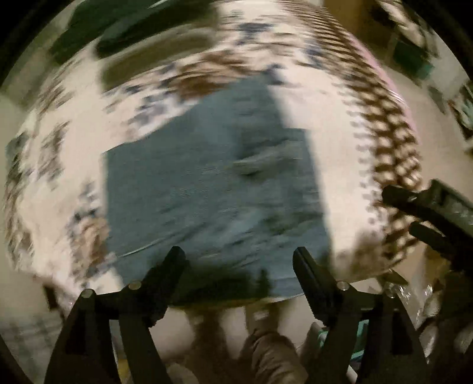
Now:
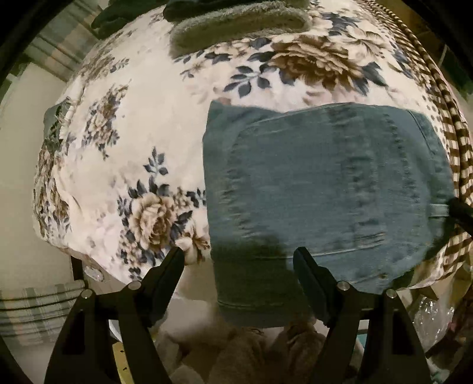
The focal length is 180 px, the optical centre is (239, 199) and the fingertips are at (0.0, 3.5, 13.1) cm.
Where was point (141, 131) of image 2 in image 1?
[78, 163]
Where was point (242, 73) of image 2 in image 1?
[147, 103]
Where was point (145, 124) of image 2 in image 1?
[80, 157]
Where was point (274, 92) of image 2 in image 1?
[166, 116]
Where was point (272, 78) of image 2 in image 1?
[168, 103]
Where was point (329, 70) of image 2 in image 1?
[218, 83]
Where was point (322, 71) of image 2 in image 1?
[212, 86]
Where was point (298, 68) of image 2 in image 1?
[192, 87]
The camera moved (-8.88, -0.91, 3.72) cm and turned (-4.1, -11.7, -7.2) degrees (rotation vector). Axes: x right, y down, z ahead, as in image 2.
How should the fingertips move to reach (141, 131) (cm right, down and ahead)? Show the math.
In image 1: (78, 163)
Lens distortion: too large to triangulate
Depth by eye: about 25.9 cm
Right of the camera: about -16.7 cm
Down from the camera: about -11.6 cm
From the fingertips = (right, down, depth) - fingertips = (-16.7, -11.6, 25.9) - (0.0, 3.5, 13.1) = (-16.7, -15.1, 12.8) cm
Between the fingers? no
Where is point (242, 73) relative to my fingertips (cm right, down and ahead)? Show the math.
In image 1: (147, 103)
Lens distortion: too large to triangulate
Depth by eye: about 22.1 cm
Right of the camera: about 0.5 cm
Down from the camera: about -18.9 cm
From the fingertips = (right, down, depth) - fingertips = (0.5, -18.9, 22.1) - (0.0, 3.5, 13.1) = (0.5, -22.4, 9.0) cm
Between the fingers? no
